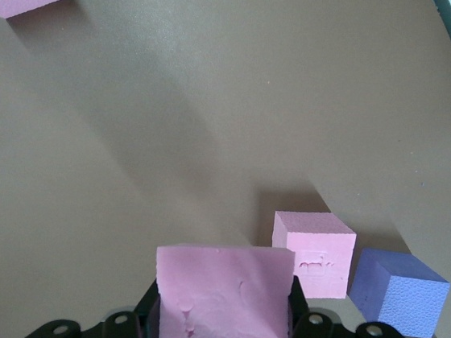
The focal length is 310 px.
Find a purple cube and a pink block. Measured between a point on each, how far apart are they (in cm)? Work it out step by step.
Purple cube: pixel (397, 292), depth ≈ 28.2 cm
Pink block: pixel (321, 241), depth ≈ 26.6 cm
Gap in the image plane ≈ 8.9 cm
Depth gap = 28.2 - 26.6 = 1.6 cm
Total distance = √(gap in the image plane² + depth gap²) = √(8.9² + 1.6²) = 9.0 cm
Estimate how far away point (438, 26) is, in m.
0.293
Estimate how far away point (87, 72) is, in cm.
27.7
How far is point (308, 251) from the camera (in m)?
0.267
